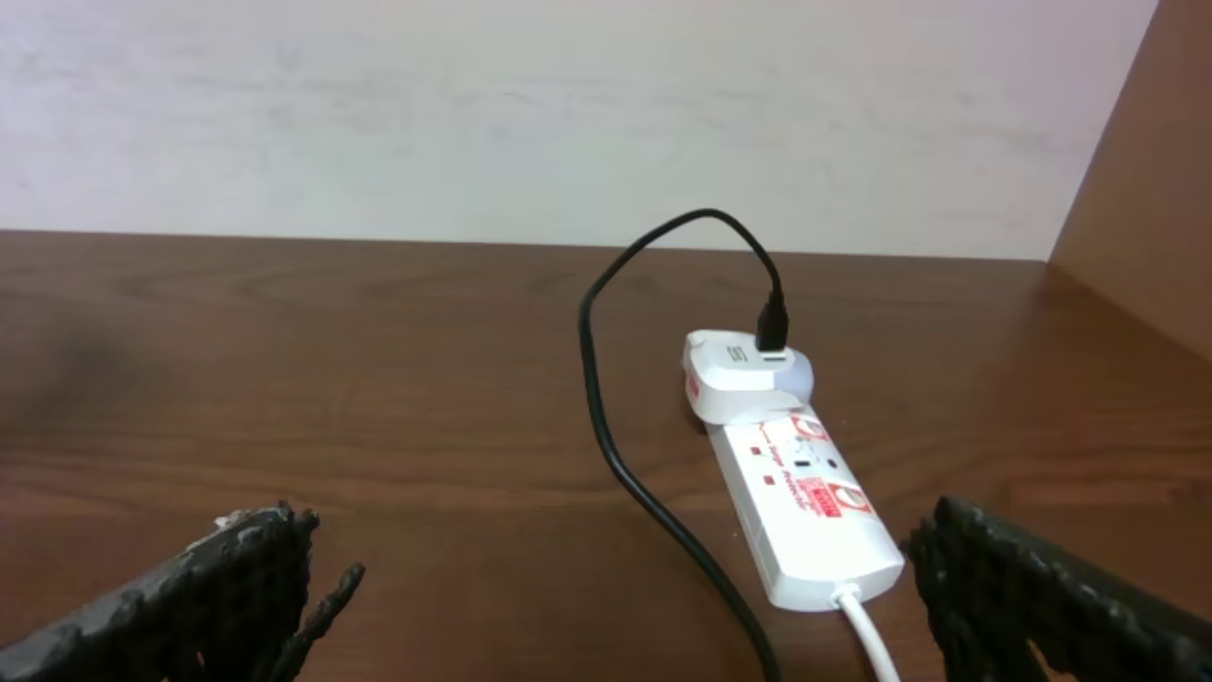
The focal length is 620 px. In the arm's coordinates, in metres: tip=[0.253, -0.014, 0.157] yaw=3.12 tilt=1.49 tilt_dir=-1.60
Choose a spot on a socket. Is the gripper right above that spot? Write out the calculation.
Socket: at (805, 501)
Going straight down, the gripper lands: below the image
Error right in the image ≈ 0.108 m
Error up in the image ≈ 0.159 m
Image right, in the arm's axes = (cos(yaw), sin(yaw)) = (cos(3.12), sin(3.12)) = (-1.000, 0.022)
Image up, in the arm's axes = (-sin(yaw), cos(yaw)) = (-0.022, -1.000)
Move = error right · image right + error up · image up = 0.108 · (-1.000, 0.022) + 0.159 · (-0.022, -1.000) = (-0.111, -0.157) m
New position = tip + move = (0.253, -0.014) + (-0.111, -0.157) = (0.142, -0.171) m
Length of the move = √((-0.111)² + (-0.157)²) = 0.192 m
Lined up (within 0.02 m)? 0.192 ≥ 0.02, so no
